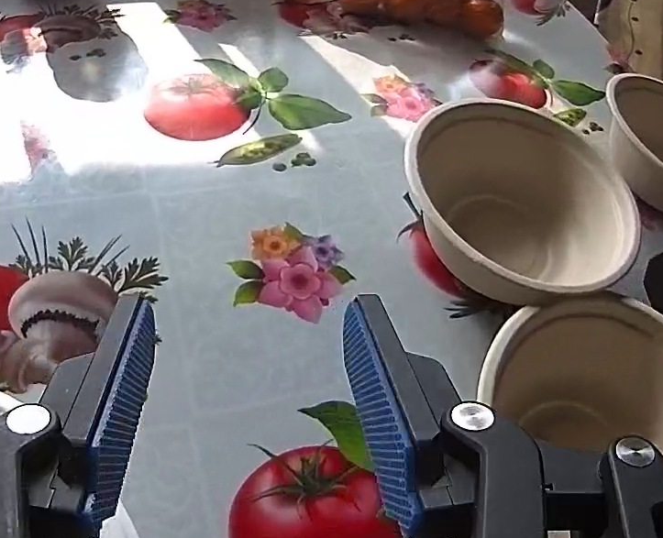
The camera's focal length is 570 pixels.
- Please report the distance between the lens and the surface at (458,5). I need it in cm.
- 43.7 cm
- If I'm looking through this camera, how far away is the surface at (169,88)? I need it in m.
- 0.337 m
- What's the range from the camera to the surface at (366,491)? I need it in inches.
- 8.4 in
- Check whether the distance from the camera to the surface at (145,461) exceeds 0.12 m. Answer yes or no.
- yes
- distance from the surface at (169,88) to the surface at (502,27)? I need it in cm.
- 32.4 cm
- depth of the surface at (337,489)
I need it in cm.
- 21.2 cm
